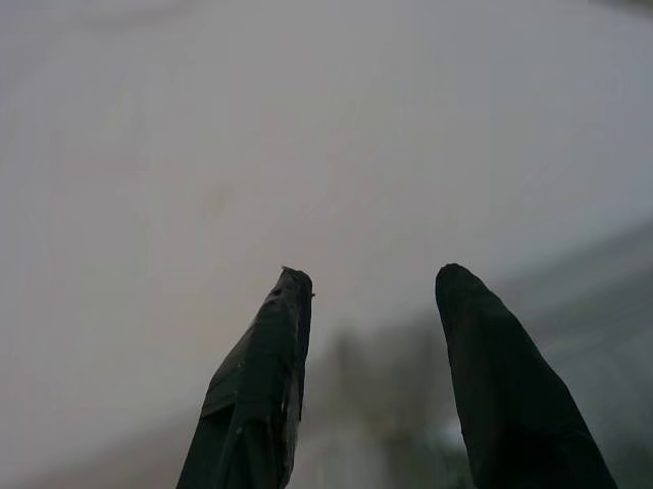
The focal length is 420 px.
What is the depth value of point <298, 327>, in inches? roughly 3.3 inches
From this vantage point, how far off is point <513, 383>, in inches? roughly 2.6 inches
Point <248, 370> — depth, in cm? roughly 6.8 centimetres
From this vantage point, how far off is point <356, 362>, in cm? roughly 21.0 centimetres
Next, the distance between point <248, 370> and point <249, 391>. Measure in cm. roughly 0.4 centimetres
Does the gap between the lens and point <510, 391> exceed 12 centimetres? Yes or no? no
